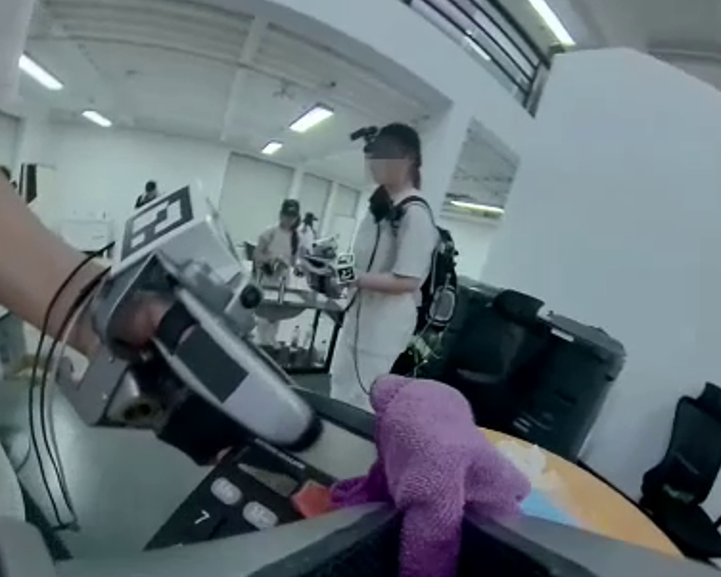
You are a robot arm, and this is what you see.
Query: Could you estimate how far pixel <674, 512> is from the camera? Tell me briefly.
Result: Close to 0.6 meters.
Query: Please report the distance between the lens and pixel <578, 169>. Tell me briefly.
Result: About 2.0 meters.
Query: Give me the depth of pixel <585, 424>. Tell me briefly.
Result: About 1.1 meters from the camera.
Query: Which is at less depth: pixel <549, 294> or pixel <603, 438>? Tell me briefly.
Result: pixel <603, 438>
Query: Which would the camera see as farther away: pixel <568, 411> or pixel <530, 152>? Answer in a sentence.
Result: That would be pixel <530, 152>.
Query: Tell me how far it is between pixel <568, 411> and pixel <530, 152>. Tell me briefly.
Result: ~2.4 meters
